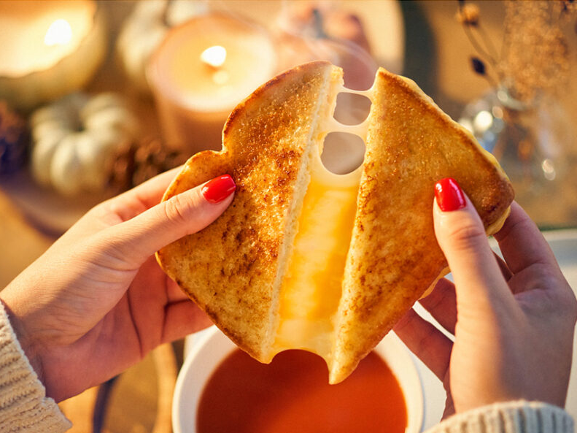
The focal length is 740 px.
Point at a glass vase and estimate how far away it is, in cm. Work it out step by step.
Pixel: (523, 137)
Edge pixels: (480, 97), (562, 177)
Span in pixels = sqrt((562 - 480)^2 + (177 - 97)^2) = 115 px
True span: about 7.4 cm
Distance from the camera = focal length * true span / span in pixels = 740 * 7.4 / 115 = 47.6 cm
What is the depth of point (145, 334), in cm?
40.5
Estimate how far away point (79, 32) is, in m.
0.476
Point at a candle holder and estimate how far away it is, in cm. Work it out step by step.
Pixel: (207, 75)
Edge pixels: (164, 138), (246, 20)
Span in pixels = sqrt((246 - 164)^2 + (138 - 20)^2) = 144 px
True span: about 8.9 cm
Distance from the camera = focal length * true span / span in pixels = 740 * 8.9 / 144 = 45.7 cm
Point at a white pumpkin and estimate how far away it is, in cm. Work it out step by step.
Pixel: (79, 141)
Edge pixels: (36, 180), (122, 99)
Span in pixels = sqrt((122 - 36)^2 + (180 - 99)^2) = 118 px
True span: about 7.4 cm
Distance from the camera = focal length * true span / span in pixels = 740 * 7.4 / 118 = 46.4 cm
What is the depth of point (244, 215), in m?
0.343
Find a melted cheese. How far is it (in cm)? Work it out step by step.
Pixel: (320, 252)
Edge pixels: (300, 346), (349, 90)
Span in pixels = sqrt((349 - 300)^2 + (346 - 90)^2) = 261 px
True span: about 12.0 cm
Distance from the camera = focal length * true span / span in pixels = 740 * 12.0 / 261 = 34.0 cm
